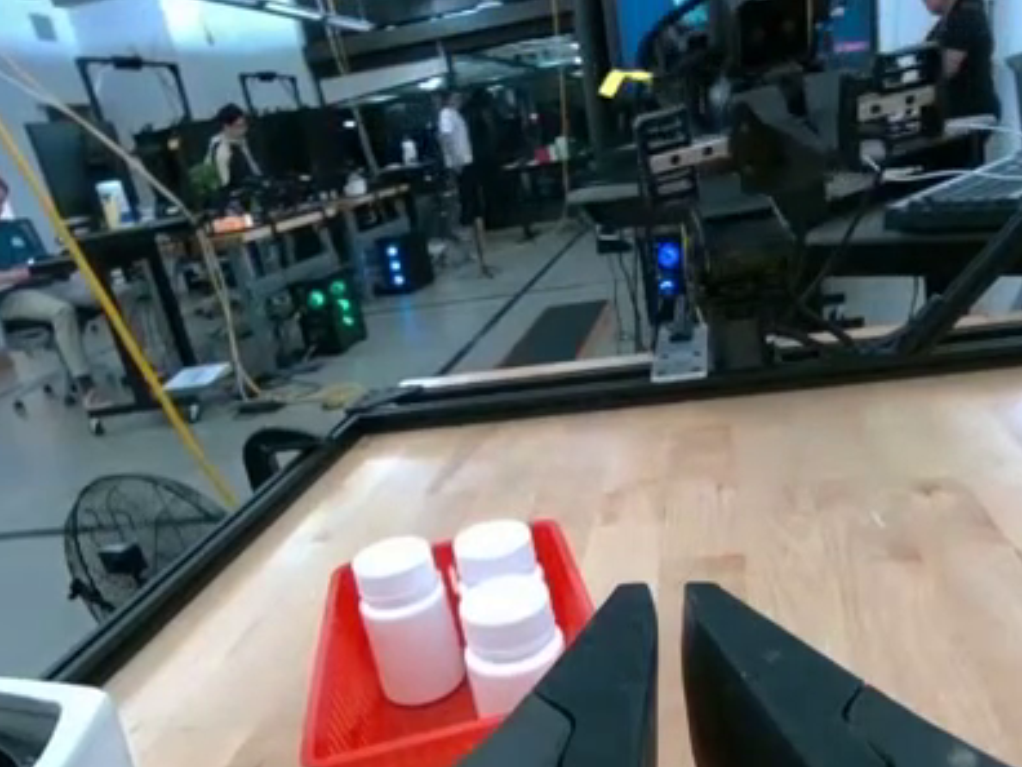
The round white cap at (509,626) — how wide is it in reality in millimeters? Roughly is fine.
35
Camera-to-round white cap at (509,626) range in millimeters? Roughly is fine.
319
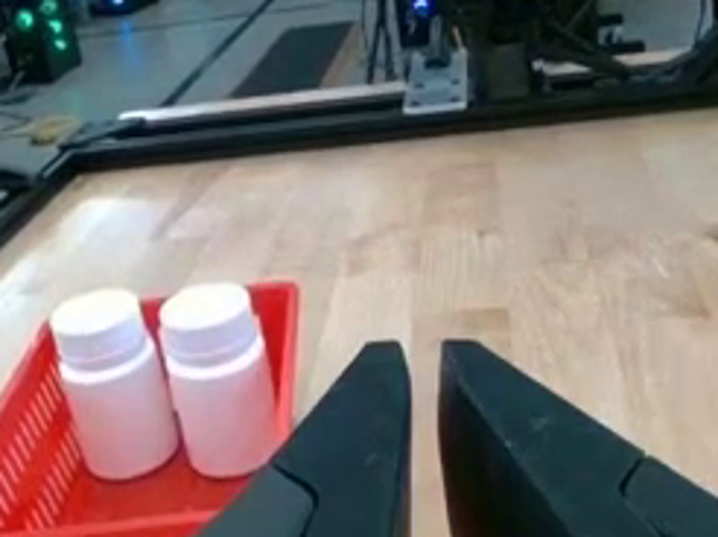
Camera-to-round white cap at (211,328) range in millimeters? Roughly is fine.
357
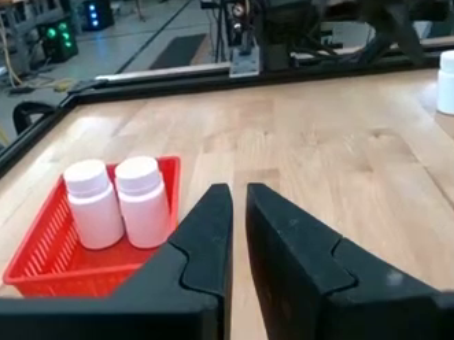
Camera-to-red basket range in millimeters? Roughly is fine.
362
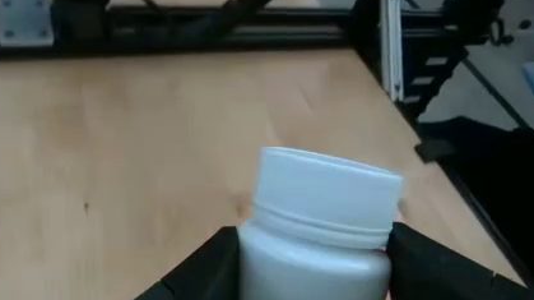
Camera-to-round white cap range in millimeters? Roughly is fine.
86
